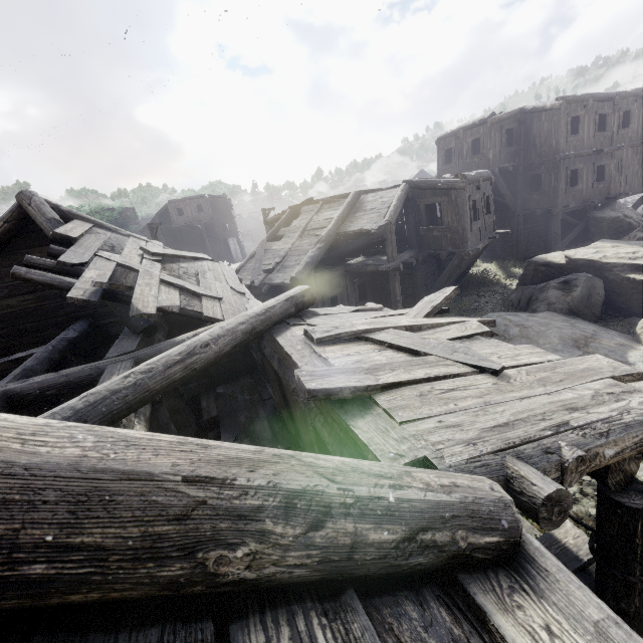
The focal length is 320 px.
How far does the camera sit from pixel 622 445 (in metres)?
2.56

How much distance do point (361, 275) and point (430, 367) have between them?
1277 cm

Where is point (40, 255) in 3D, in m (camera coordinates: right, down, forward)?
(-7.00, -1.64, 8.02)

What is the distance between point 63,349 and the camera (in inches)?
261

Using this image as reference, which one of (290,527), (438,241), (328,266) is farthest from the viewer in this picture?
(328,266)

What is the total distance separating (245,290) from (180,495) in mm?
8421

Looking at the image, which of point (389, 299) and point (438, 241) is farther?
point (389, 299)

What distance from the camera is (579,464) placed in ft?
7.68

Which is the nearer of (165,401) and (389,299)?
(165,401)

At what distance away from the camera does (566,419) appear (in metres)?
2.62

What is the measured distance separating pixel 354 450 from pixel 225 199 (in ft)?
147

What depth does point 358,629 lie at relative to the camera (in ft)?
3.23

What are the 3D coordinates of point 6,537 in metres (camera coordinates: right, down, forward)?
(-0.67, 0.46, 0.69)

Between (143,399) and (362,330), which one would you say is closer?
(143,399)

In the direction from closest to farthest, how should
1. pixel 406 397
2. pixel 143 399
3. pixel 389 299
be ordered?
1. pixel 406 397
2. pixel 143 399
3. pixel 389 299

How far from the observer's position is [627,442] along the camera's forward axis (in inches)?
102

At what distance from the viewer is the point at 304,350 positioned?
4.33 m

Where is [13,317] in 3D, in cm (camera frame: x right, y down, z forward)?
(-777, -9, 811)

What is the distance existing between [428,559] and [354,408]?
5.38 ft

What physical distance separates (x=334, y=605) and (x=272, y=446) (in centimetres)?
634

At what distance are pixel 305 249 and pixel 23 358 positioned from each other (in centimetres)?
1015

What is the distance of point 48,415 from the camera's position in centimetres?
300

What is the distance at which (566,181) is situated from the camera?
60.6ft
